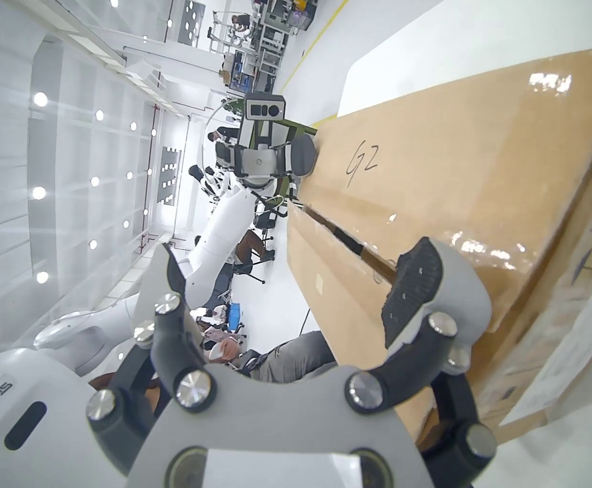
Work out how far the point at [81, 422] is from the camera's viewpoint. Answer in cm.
It's 30.3 cm away.
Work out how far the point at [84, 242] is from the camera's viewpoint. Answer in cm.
Somewhere near 440.7 cm.
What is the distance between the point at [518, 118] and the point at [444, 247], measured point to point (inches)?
About 3.0 in apart.
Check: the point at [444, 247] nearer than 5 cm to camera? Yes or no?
No
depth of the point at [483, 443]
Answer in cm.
Approximately 5.2 cm.
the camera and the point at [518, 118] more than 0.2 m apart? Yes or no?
No
